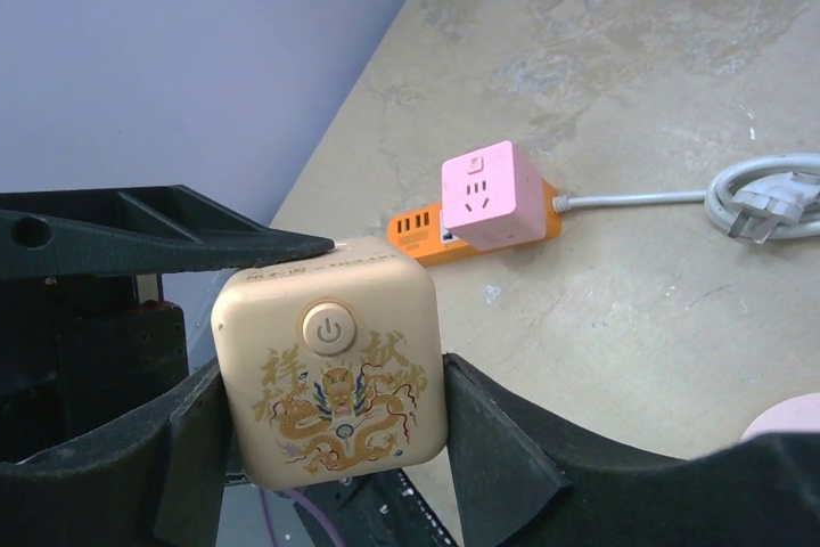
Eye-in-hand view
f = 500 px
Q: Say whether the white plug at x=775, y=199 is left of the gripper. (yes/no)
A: no
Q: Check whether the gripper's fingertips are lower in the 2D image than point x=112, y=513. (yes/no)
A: No.
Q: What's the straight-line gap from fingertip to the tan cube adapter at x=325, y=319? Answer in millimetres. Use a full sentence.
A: The distance from the fingertips to the tan cube adapter at x=325, y=319 is 35mm.
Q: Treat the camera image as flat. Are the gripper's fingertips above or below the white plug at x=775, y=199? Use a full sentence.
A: In the camera image, the gripper's fingertips are below the white plug at x=775, y=199.
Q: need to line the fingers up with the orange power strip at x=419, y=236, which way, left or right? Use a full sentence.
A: With the gripper as reference, the orange power strip at x=419, y=236 sits to the right.
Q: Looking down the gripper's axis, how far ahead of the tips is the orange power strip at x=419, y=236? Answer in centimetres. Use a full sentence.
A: Only counting the approach direction, the orange power strip at x=419, y=236 is forward of the fingertip plane by 27.0cm.
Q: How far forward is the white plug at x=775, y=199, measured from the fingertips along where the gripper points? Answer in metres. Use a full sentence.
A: The along-axis distance from the fingertips to the white plug at x=775, y=199 works out to 0.146m.
